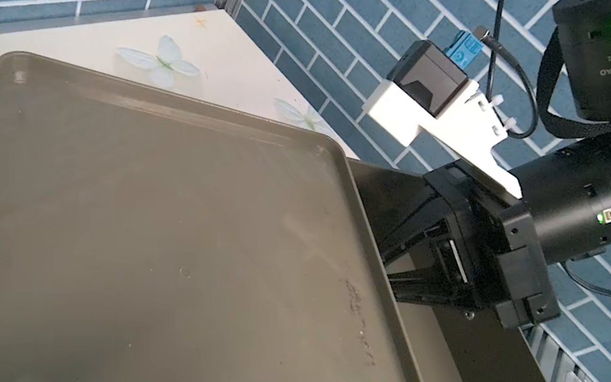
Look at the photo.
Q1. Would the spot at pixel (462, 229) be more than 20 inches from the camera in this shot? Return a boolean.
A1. False

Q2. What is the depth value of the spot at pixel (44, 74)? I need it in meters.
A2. About 0.192 meters from the camera.

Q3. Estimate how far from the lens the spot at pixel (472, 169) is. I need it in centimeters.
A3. 25.4 centimeters.

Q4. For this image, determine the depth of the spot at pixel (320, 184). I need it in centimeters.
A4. Roughly 25.8 centimeters.

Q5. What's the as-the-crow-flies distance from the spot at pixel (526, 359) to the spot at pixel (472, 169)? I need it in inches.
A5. About 5.4 inches, straight-line.

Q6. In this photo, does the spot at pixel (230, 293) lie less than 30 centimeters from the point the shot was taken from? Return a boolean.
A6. True

